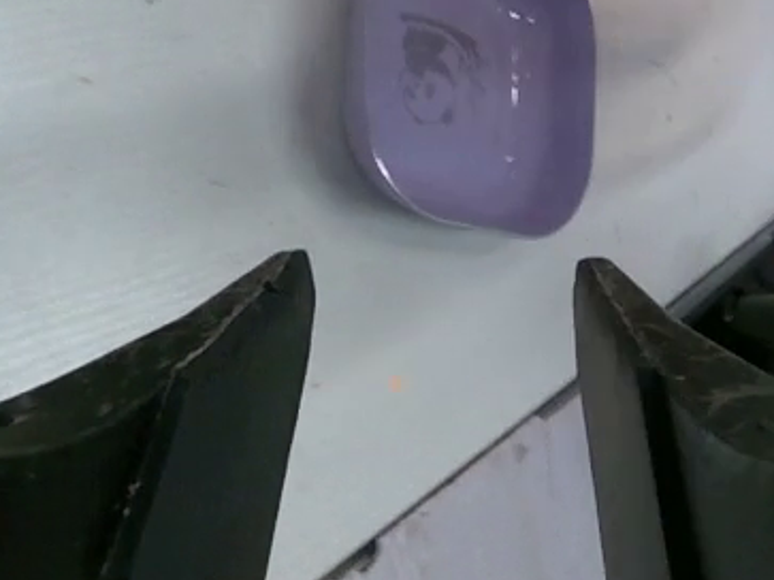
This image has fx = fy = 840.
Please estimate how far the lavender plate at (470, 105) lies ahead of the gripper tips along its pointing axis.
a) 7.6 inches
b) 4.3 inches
a
